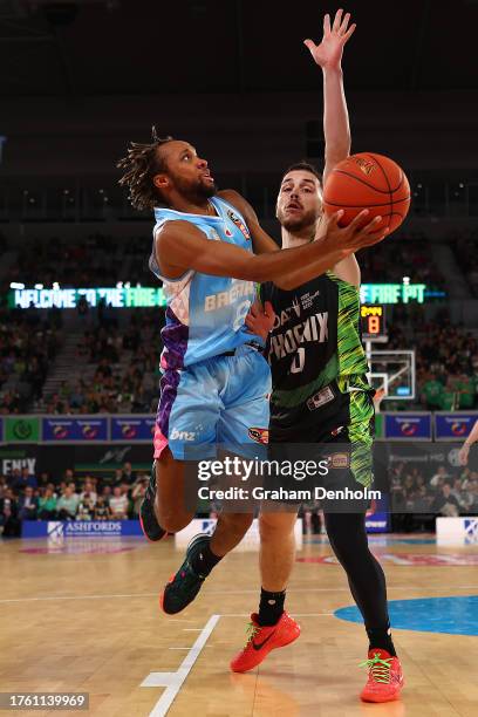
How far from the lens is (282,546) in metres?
5.15

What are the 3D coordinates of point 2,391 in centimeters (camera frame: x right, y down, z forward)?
(-683, 97, 2772)

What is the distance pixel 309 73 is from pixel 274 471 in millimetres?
29730

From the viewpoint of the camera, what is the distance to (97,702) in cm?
423

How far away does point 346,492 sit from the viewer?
4711 mm

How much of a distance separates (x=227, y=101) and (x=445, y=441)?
17.4m

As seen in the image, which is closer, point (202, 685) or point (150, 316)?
point (202, 685)

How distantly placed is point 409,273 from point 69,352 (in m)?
12.1

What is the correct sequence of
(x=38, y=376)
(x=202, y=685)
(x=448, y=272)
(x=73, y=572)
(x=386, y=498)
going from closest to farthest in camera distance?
1. (x=202, y=685)
2. (x=73, y=572)
3. (x=386, y=498)
4. (x=38, y=376)
5. (x=448, y=272)

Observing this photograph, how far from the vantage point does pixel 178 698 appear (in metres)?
4.38

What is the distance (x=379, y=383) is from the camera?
20.2 metres

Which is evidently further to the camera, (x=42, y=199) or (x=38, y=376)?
(x=42, y=199)

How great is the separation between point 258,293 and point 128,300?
91.6ft

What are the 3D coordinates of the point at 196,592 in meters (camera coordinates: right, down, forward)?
(-0.24, 1.31, 5.36)

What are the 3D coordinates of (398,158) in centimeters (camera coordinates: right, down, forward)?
(582, -727, 3488)

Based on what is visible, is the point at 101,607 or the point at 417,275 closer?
the point at 101,607

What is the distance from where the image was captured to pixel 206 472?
16.5ft

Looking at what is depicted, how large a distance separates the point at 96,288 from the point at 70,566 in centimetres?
2082

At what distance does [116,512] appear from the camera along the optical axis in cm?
2147

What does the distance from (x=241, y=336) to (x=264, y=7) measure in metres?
27.0

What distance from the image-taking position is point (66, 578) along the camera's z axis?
11.7m

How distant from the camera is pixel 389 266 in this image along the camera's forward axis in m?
34.4

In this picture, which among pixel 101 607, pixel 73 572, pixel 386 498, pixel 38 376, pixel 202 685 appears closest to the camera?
pixel 202 685
